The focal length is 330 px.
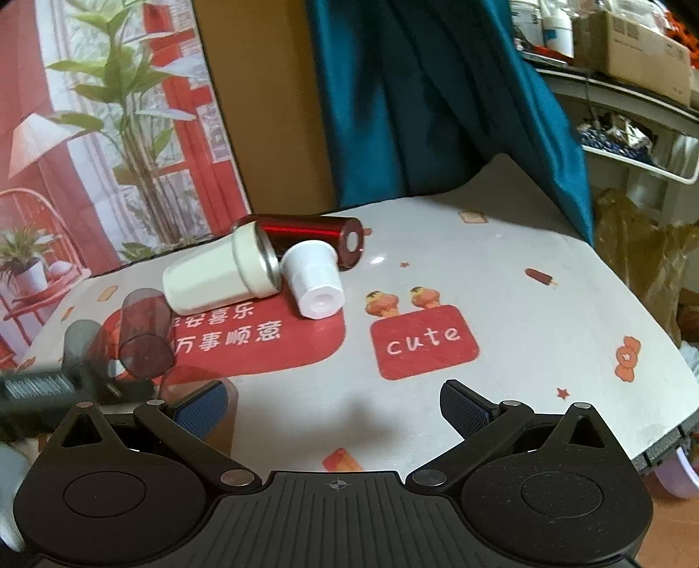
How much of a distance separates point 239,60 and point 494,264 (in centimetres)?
57.9

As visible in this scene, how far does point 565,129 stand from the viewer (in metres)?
0.288

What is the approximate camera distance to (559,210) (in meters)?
0.387

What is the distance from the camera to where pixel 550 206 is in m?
0.411

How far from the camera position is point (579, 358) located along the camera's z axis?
23.5 centimetres

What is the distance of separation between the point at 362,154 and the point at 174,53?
19.31 inches

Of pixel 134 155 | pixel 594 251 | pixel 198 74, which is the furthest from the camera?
pixel 134 155

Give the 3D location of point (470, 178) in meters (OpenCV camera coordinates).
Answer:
(0.237, -0.228, 0.517)

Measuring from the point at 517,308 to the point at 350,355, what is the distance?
178 mm

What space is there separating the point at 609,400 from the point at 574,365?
0.157ft

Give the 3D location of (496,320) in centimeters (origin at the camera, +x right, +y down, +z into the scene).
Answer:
(15.6, 1.4, 29.4)

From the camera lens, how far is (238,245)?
13.30 inches

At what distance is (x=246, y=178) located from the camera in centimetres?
69.3

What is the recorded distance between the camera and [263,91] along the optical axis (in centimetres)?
50.3

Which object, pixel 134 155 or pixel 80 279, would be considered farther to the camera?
pixel 80 279

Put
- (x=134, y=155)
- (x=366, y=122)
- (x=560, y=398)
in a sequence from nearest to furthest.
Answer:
(x=560, y=398) → (x=366, y=122) → (x=134, y=155)

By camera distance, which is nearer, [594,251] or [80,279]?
[594,251]

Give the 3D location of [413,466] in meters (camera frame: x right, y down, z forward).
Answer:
(0.054, 0.115, 0.208)

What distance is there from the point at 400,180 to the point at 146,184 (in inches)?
22.72

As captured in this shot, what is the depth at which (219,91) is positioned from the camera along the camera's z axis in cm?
55.4

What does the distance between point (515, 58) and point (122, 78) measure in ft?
2.434

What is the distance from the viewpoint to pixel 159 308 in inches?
13.24

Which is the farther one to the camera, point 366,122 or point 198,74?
point 198,74
